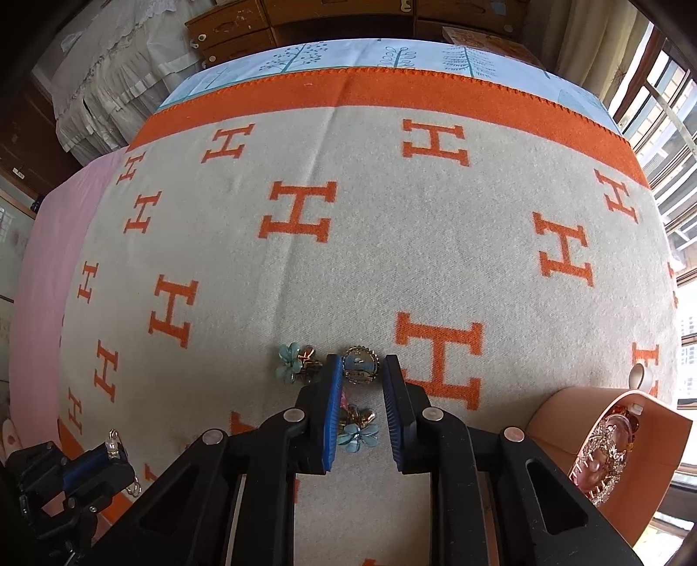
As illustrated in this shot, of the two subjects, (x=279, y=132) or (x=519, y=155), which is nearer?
(x=519, y=155)

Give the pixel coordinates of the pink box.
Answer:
(653,456)

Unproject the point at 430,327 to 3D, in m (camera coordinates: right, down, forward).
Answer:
(0.036, 0.014, 0.133)

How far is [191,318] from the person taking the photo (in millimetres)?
149

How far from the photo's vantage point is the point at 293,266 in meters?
0.15

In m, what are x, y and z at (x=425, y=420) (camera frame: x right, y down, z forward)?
(0.020, 0.038, 0.076)

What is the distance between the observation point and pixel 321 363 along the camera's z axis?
5.27 inches

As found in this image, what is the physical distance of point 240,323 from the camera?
144mm

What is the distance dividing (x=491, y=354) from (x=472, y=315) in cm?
2.3

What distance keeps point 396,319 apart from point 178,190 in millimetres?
211

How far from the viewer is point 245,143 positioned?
183 millimetres

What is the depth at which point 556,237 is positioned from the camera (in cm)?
13.7

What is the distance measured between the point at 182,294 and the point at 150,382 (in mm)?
71

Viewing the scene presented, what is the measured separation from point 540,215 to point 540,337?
81 mm

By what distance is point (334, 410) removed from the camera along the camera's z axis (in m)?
0.09

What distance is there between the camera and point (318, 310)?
141mm

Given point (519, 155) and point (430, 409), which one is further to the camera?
point (519, 155)
